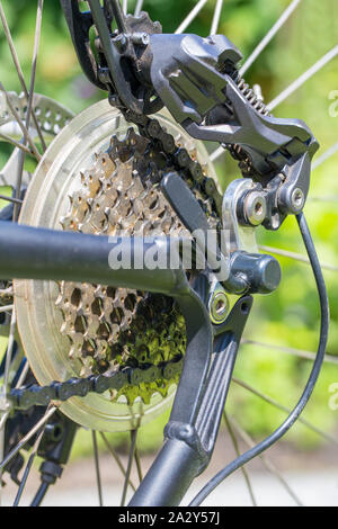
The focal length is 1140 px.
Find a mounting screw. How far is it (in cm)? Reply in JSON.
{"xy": [219, 306], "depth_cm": 44.6}
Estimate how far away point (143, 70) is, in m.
0.447
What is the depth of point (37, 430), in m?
0.534
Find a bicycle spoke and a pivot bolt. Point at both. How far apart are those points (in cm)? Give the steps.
Bicycle spoke: pixel (238, 455), depth ≈ 57.2 cm
Pivot bolt: pixel (255, 208), depth ≈ 45.3 cm
Gap in the image plane ≈ 11.8 cm
Depth gap = 57.2 − 45.3 = 11.9 cm
Distance = √(gap in the image plane² + depth gap²) = √(11.8² + 11.9²) = 16.8 cm
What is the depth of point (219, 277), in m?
0.441
